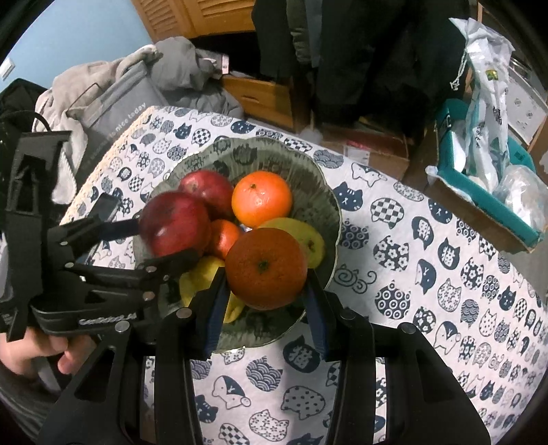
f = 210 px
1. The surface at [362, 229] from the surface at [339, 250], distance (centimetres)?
4 cm
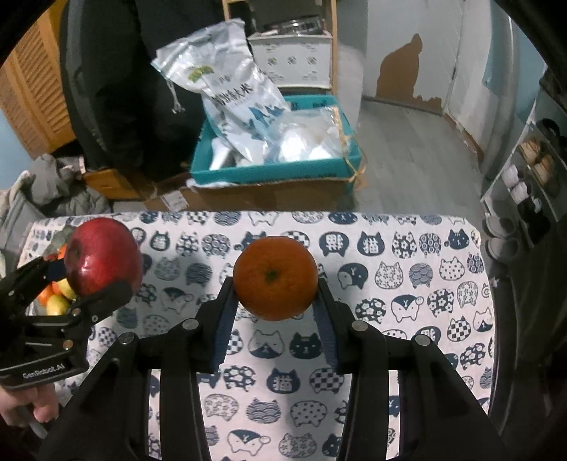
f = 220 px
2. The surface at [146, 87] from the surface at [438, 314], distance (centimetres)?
76 cm
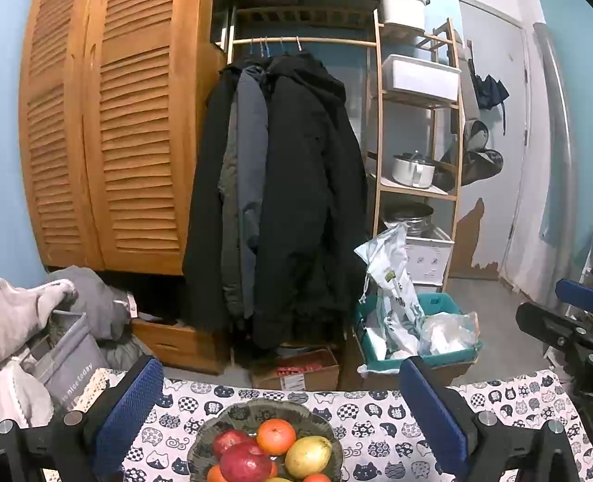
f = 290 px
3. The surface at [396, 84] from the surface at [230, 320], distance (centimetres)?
84 cm
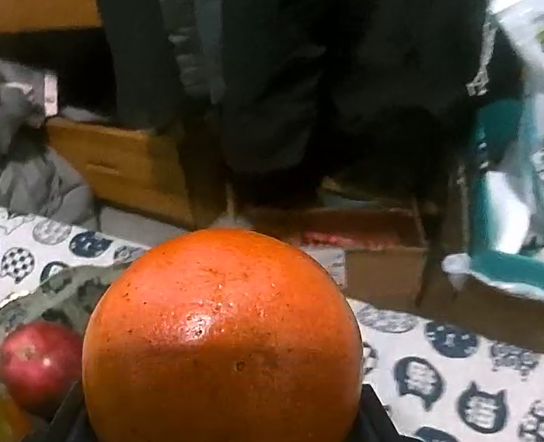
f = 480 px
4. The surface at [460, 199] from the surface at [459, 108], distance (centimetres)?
10 cm
